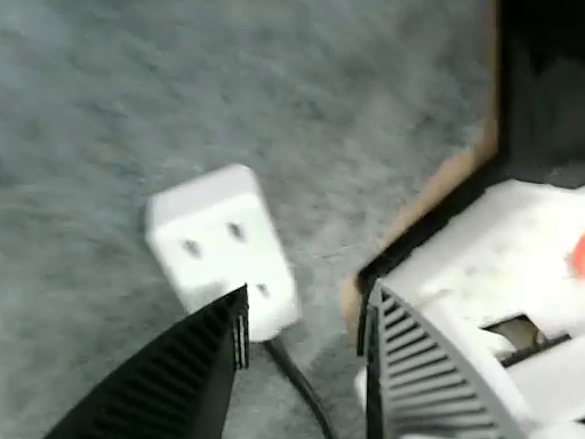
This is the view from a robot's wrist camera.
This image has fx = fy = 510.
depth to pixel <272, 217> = 15.2 cm
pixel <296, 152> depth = 14.3 cm
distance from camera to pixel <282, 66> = 13.1 cm
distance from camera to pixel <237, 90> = 13.1 cm
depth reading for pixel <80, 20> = 11.6 cm
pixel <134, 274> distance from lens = 15.3 cm
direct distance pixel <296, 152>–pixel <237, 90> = 2.4 cm
